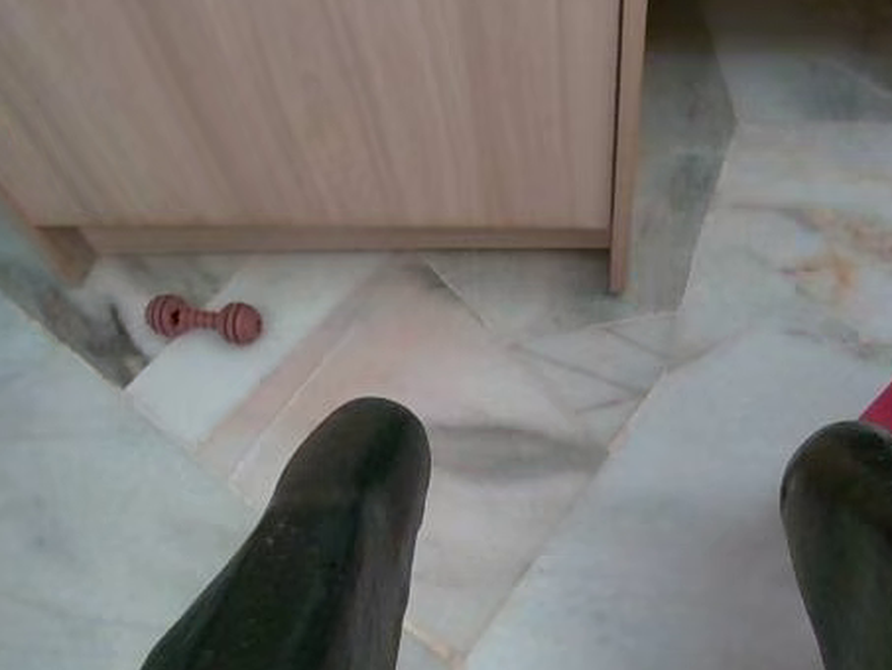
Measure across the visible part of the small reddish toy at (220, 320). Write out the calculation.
Actual span ≈ 11.9 cm
Endpoints: (146, 313), (261, 324)
Apparent span = sqrt((261 - 146)^2 + (324 - 313)^2) = 116 px
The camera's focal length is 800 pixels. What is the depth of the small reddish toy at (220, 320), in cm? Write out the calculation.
Depth = focal length * actual span / apparent span = 800 * 11.9 / 116 = 82.1 cm
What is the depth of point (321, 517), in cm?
7.2
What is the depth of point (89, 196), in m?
0.74
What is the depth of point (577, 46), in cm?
58.5
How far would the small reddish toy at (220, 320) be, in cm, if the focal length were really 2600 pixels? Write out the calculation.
Depth = focal length * actual span / apparent span = 2600 * 11.9 / 116 = 266.7 cm
